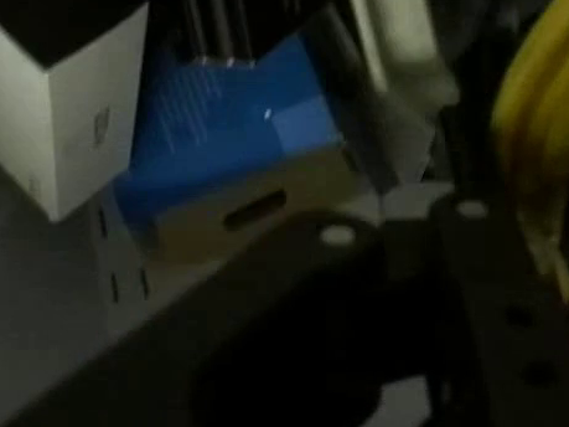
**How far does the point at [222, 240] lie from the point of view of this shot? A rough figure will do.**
43 centimetres.

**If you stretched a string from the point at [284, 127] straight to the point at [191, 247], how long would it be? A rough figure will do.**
7 centimetres.

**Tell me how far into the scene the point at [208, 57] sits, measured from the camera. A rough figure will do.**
35 centimetres.

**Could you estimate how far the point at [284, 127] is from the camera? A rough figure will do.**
41 centimetres.

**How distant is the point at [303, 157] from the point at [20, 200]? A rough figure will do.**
15 centimetres.

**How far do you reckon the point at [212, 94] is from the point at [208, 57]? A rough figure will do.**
7 centimetres.

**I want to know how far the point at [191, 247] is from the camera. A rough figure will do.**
43 centimetres.

